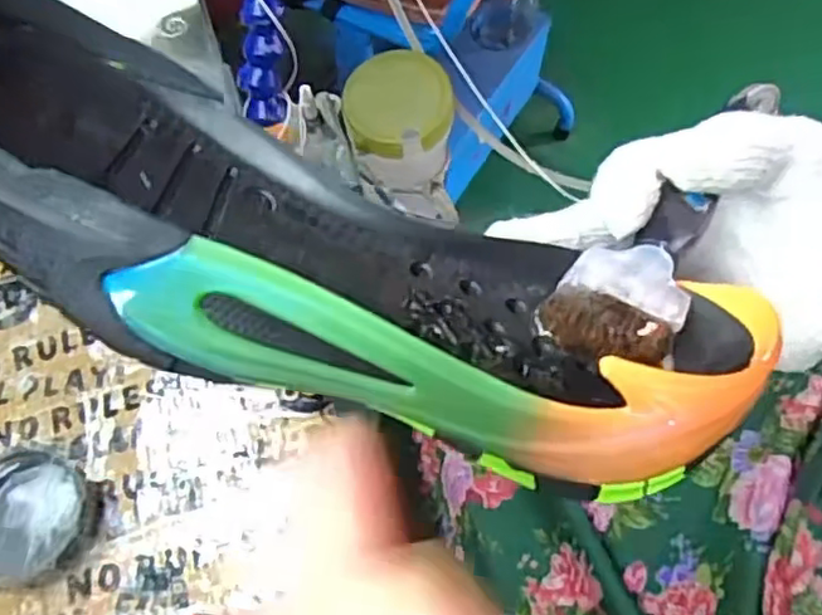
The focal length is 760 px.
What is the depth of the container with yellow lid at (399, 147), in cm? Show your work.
Edge pixels: (410, 50), (412, 214)
Real size ≈ 11.7 cm
Size in the image = √((412 − 410)² + (214 − 50)²) = 164 px
Depth = focal length × real size / size in the image = 760 × 11.7 / 164 = 54.2 cm
